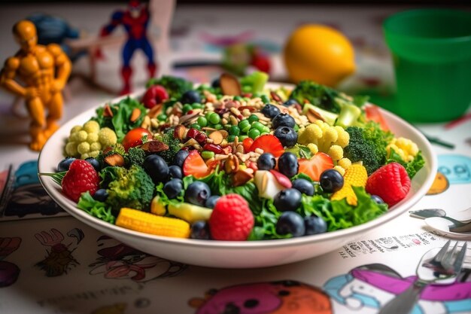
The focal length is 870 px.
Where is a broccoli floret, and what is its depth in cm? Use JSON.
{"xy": [127, 187], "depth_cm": 53.3}
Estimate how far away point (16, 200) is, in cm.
63.1
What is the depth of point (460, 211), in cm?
60.8
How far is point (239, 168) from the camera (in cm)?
54.2
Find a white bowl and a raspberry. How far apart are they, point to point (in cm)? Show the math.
White bowl: pixel (228, 247), depth ≈ 48.8 cm
Raspberry: pixel (231, 219), depth ≈ 50.1 cm
Difference in the image plane ≈ 1.5 cm
Depth difference = 50.1 − 48.8 = 1.3 cm
Total distance = √(difference in the image plane² + depth difference²) = √(1.5² + 1.3²) = 2.0 cm
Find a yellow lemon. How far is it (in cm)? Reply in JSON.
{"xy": [319, 55], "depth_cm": 79.5}
